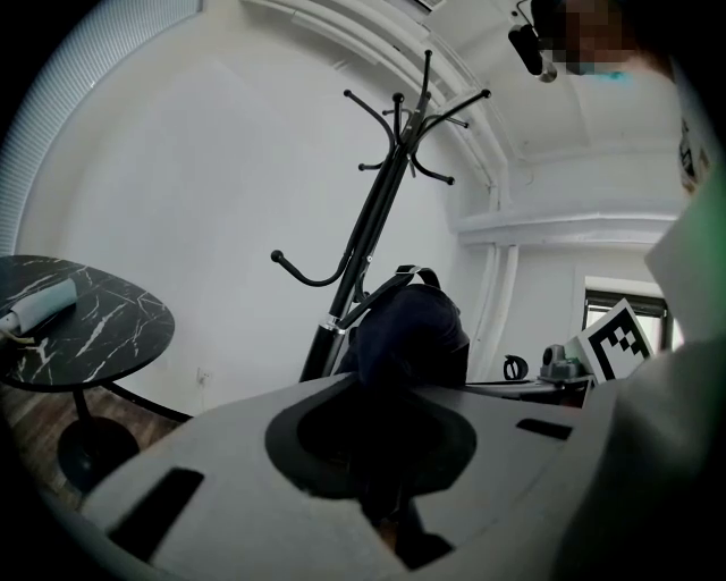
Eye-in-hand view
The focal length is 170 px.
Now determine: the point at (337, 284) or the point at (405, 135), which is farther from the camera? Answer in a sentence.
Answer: Looking at the point at (337, 284) and the point at (405, 135), the one further back is the point at (337, 284).
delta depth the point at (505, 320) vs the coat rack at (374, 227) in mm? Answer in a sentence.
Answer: How much farther the point at (505, 320) is than the coat rack at (374, 227) from the camera: 843 mm.
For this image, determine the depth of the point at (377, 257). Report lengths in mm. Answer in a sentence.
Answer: Measured from the camera, the point at (377, 257) is 1075 mm away.
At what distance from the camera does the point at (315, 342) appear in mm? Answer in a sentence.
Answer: The estimated depth of the point at (315, 342) from the camera is 273 mm.
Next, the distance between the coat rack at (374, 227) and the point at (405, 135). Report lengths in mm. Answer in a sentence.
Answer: The coat rack at (374, 227) and the point at (405, 135) are 249 mm apart.
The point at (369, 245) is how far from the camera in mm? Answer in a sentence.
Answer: In this image, the depth of the point at (369, 245) is roughly 277 mm.
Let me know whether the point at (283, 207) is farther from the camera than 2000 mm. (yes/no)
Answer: no
